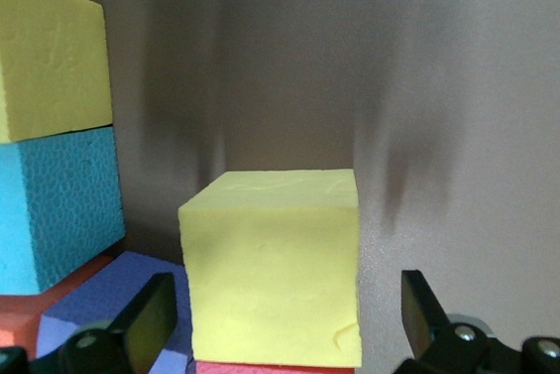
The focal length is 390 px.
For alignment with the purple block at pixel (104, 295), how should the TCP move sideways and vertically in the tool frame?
Jog 7.6cm to the left and 0.5cm down.
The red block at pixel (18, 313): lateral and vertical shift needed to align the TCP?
About 10.3cm to the left and 0.6cm down.
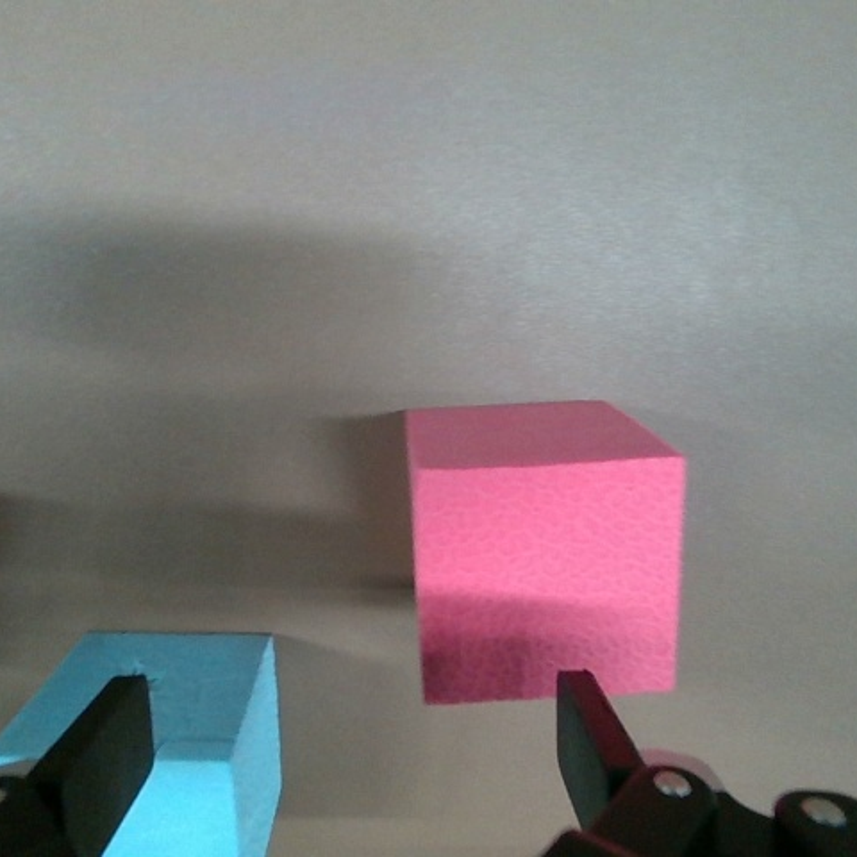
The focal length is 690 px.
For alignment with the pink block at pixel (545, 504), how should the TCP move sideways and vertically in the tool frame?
Jog 4.3cm to the right and 4.5cm up.
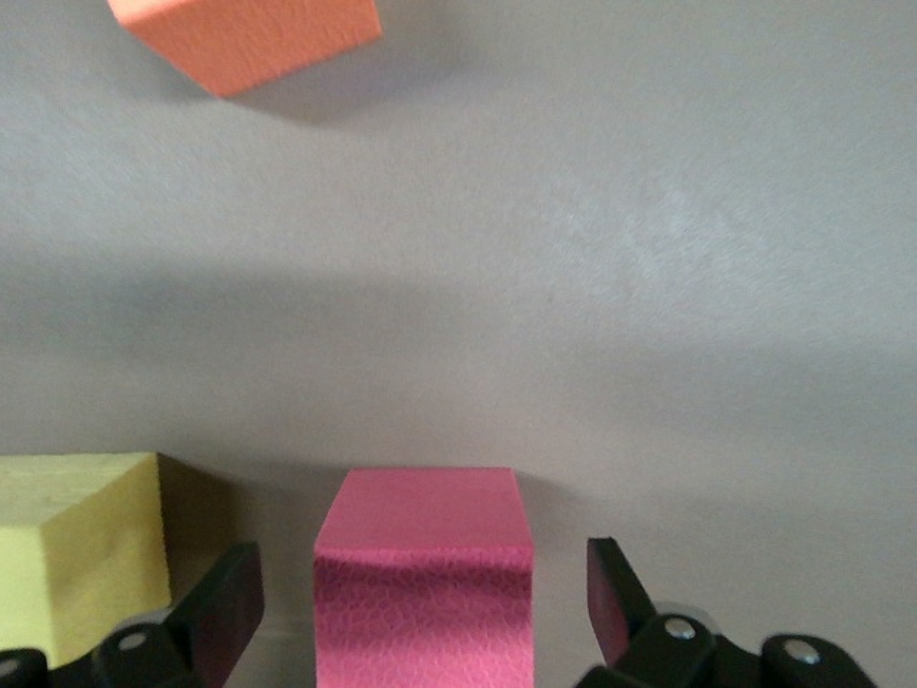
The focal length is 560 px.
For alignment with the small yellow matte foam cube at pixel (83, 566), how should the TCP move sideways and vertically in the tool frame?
Jog 9.9cm to the left and 0.4cm down.
